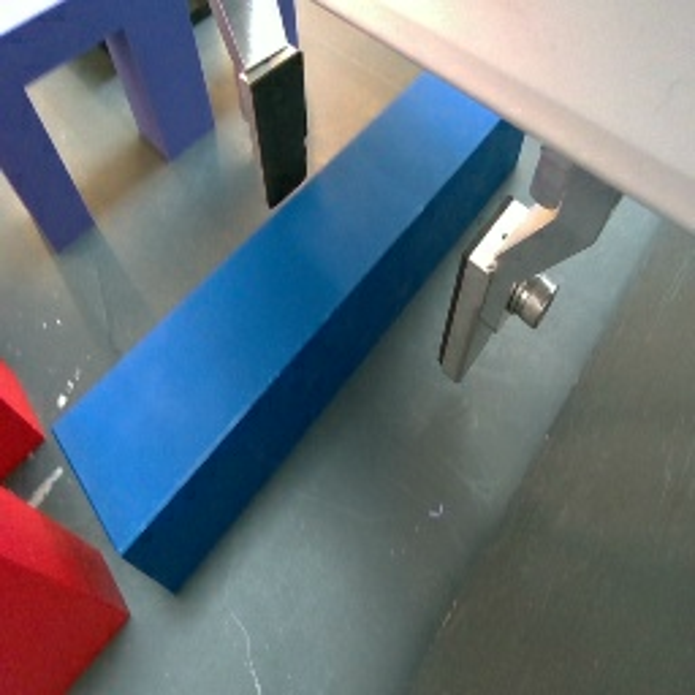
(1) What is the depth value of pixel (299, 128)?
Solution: 16.9 cm
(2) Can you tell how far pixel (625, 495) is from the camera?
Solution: 10.4 cm
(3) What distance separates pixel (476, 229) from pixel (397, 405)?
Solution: 7.6 cm
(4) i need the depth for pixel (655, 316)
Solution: 13.7 cm
